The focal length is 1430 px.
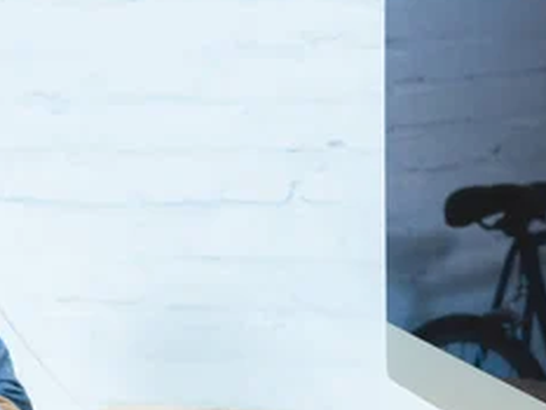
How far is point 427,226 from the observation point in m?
1.37

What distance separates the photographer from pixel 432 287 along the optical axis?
136 cm

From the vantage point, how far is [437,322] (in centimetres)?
136

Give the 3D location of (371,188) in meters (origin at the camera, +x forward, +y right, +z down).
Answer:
(1.79, 0.12, -0.02)

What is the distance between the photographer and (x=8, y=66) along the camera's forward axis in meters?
1.95

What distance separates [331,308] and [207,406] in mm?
231

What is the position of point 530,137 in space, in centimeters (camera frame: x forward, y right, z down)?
(120, 21, -6)

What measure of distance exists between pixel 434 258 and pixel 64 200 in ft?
2.41

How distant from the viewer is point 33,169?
6.41 feet

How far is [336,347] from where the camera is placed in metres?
1.83

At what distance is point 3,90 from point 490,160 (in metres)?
0.90

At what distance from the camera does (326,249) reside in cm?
182

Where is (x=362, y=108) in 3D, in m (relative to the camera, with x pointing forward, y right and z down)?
(1.78, 0.11, -0.12)

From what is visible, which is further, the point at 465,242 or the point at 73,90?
the point at 73,90

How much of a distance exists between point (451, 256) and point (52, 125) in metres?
0.78

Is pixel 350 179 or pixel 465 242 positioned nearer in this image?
pixel 465 242

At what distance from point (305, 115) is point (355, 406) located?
38cm

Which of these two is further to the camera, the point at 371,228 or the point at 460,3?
the point at 371,228

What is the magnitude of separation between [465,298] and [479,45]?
0.74 ft

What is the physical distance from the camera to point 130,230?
191 centimetres

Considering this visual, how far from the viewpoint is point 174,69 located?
186cm
